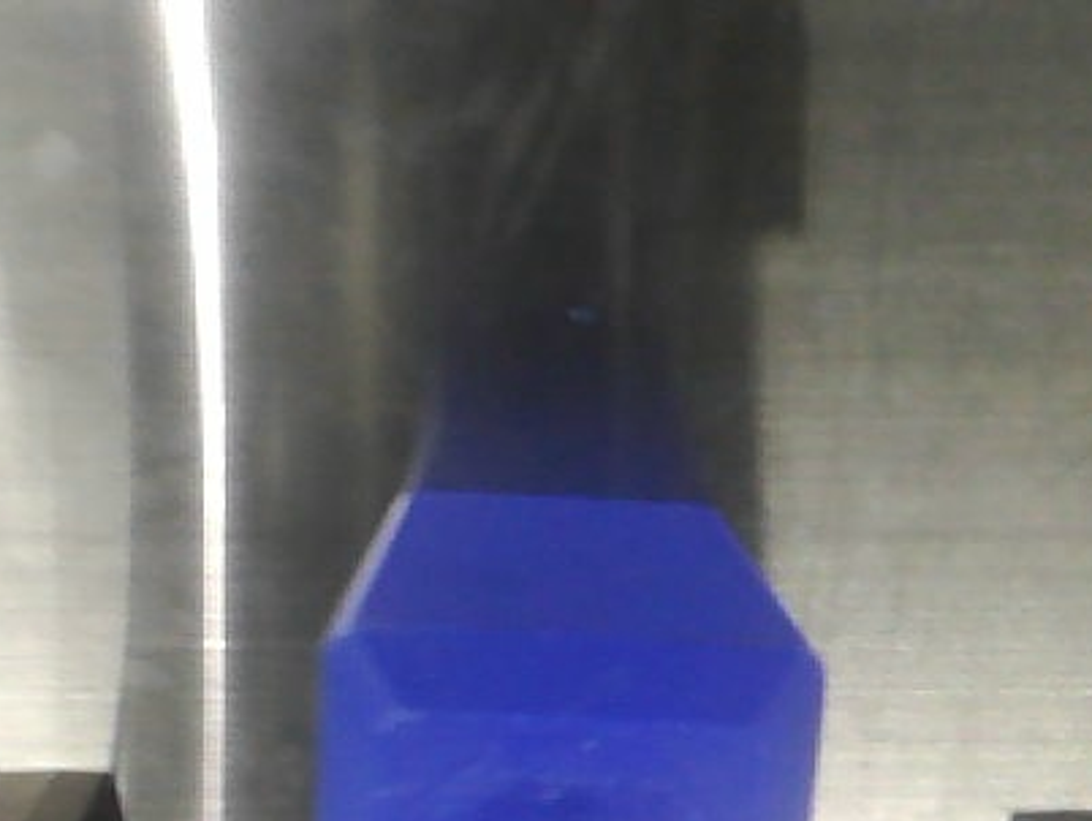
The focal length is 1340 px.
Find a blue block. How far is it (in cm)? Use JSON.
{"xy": [574, 691], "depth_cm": 11.4}
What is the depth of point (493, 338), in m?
0.178
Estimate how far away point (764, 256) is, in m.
0.174
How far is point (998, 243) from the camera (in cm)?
17.3
